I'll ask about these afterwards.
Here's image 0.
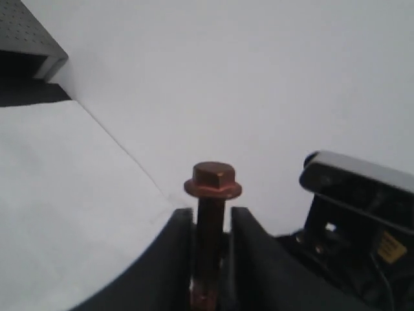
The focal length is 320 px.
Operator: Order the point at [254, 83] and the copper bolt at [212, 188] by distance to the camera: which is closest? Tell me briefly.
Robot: The nearer one is the copper bolt at [212, 188].
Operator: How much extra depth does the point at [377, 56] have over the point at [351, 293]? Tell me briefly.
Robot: Just about 409 mm.
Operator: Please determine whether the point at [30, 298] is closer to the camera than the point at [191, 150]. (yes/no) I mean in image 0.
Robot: Yes
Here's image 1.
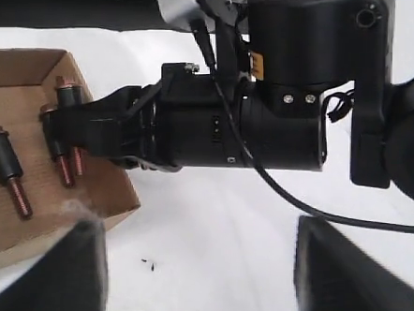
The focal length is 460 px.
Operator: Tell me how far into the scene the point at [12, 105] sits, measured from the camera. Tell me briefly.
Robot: The camera is 384 mm from the point at [12, 105].
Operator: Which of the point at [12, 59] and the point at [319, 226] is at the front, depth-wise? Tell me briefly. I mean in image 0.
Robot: Closer: the point at [319, 226]
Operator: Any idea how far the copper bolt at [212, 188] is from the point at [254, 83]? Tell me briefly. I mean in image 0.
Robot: Estimated: 550 mm.
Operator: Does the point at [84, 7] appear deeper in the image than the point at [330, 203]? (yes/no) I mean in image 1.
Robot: No
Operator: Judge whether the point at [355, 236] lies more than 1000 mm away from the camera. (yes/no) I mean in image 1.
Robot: No
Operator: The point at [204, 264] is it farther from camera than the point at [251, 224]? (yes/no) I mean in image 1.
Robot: No
